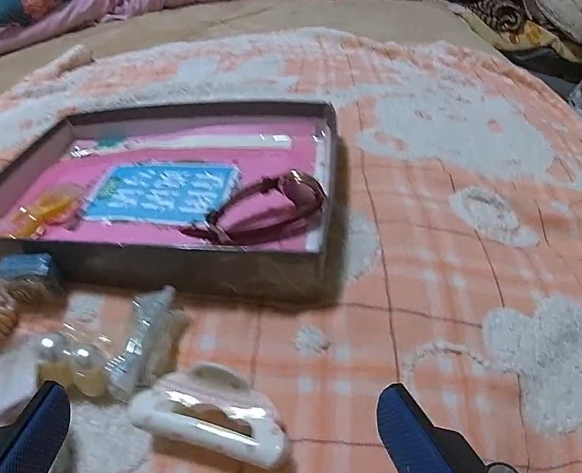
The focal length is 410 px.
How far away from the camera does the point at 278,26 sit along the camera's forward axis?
879mm

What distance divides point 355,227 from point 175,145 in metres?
0.216

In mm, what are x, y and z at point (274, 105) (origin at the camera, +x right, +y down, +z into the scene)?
(-13, -131, 399)

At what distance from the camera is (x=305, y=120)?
0.402 m

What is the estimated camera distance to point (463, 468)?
7.3 cm

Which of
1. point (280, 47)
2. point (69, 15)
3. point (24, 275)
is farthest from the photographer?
point (69, 15)

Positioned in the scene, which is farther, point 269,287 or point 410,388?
point 269,287

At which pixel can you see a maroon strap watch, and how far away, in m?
(268, 213), 0.308 m

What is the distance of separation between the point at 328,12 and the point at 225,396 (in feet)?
3.642

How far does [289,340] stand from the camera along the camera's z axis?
0.729ft

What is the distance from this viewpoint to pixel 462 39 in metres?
0.803

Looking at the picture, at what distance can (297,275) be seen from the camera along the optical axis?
0.745 feet

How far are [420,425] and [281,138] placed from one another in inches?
13.63

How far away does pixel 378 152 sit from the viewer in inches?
14.79

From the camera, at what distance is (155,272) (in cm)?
23.7

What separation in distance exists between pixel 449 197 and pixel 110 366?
276 mm

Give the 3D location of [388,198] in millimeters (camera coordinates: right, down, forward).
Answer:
(76, -30, 315)

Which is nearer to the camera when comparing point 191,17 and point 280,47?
point 280,47
